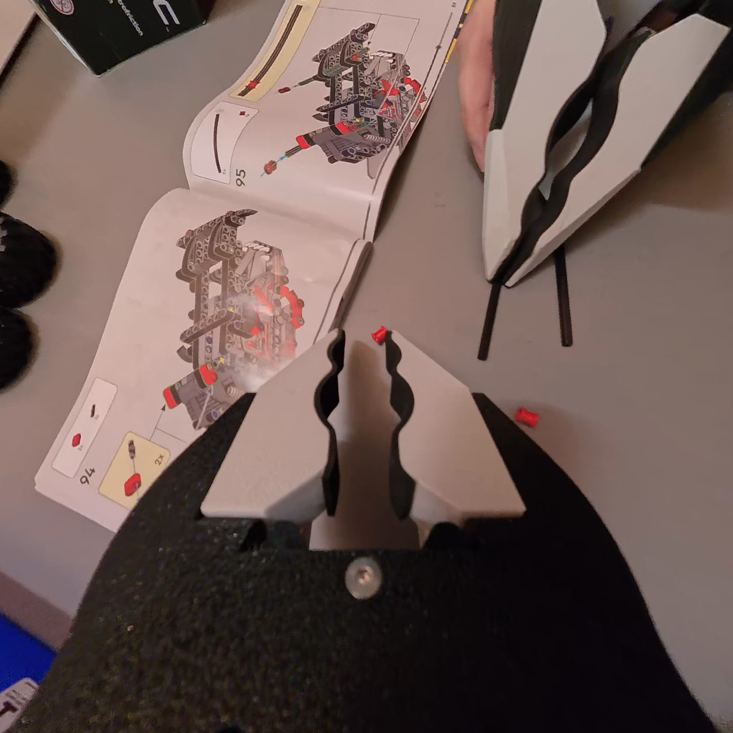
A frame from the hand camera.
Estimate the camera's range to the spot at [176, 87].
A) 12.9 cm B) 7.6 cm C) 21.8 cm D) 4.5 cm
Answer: C)
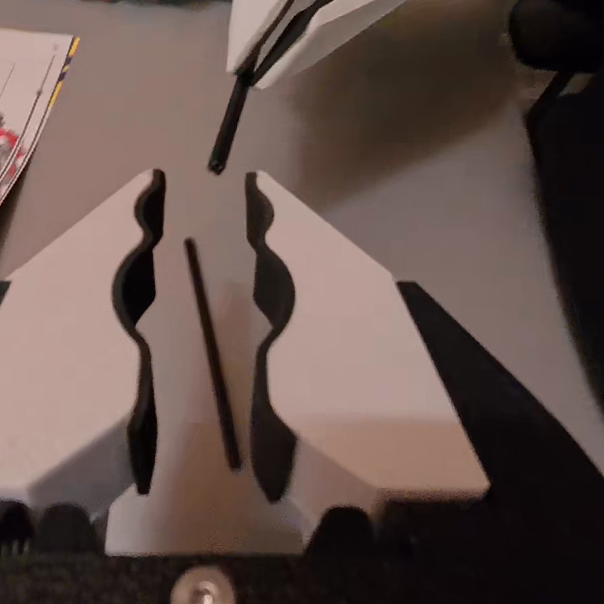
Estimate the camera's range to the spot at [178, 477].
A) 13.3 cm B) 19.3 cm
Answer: B)
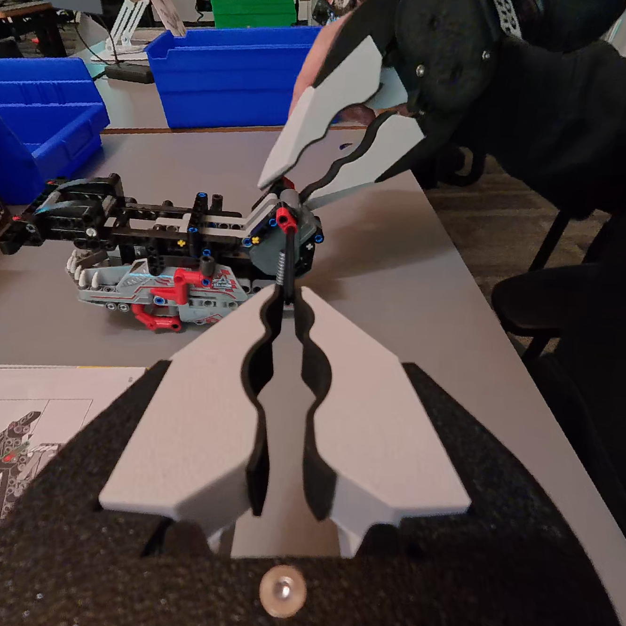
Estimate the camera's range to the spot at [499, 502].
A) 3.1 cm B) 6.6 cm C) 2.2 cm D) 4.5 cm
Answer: B)
